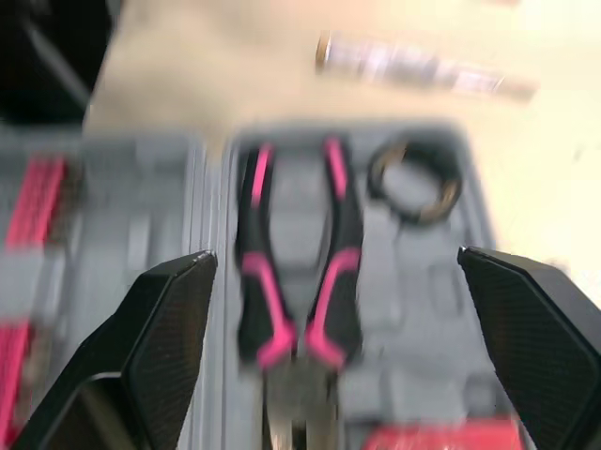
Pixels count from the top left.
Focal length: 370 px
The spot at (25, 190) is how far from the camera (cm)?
About 17.3cm.
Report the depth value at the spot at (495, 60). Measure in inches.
About 9.9in.
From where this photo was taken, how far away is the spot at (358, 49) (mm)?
About 246mm.
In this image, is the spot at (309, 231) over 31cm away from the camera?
No.
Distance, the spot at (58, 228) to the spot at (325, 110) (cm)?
About 15.8cm.
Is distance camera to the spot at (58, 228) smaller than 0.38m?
Yes.
